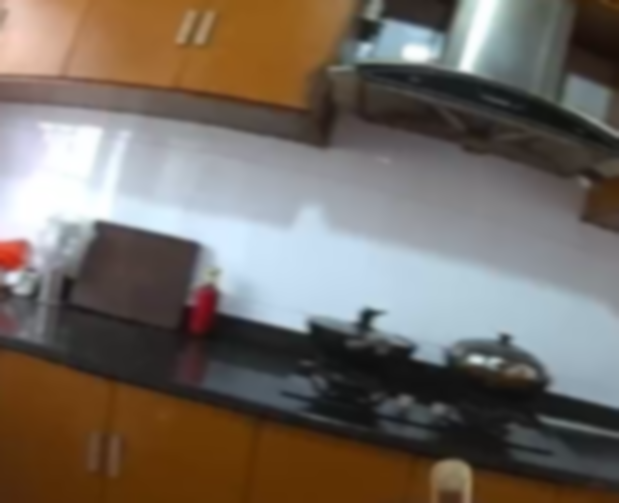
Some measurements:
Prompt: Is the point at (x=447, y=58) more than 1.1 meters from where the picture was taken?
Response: Yes.

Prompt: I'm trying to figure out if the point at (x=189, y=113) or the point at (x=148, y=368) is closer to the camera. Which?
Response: The point at (x=148, y=368).

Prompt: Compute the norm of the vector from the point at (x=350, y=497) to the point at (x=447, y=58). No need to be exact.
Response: About 1.2 meters.

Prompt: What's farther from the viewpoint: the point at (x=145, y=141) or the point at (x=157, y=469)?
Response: The point at (x=145, y=141).

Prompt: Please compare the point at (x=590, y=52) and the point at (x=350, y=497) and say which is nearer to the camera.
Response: The point at (x=350, y=497).

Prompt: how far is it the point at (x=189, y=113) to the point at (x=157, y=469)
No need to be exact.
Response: About 1.1 meters.

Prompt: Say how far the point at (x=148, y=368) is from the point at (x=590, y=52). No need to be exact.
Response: About 1.8 meters.

